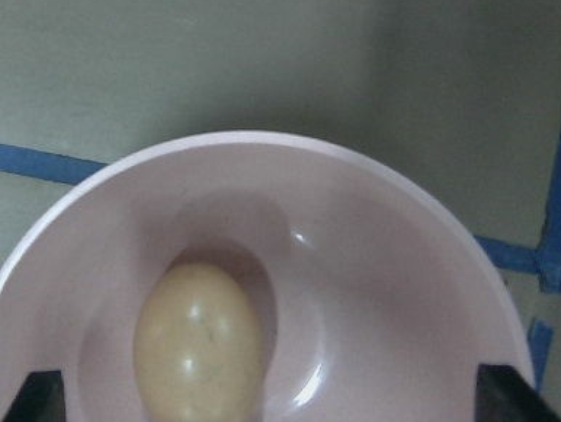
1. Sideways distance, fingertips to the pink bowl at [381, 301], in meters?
right 0.043 meters
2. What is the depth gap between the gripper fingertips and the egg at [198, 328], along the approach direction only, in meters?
roughly 0.046 meters
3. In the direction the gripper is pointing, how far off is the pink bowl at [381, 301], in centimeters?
roughly 6.2 centimeters
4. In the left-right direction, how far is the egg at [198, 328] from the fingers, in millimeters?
left 17 millimeters
